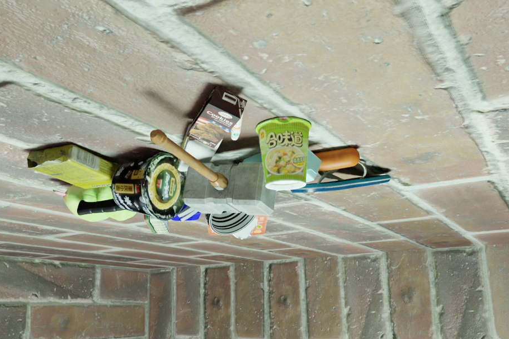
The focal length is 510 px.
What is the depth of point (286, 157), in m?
0.846
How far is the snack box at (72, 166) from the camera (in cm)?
106.5
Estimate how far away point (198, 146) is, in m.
0.957
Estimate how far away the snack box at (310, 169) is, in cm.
103.0
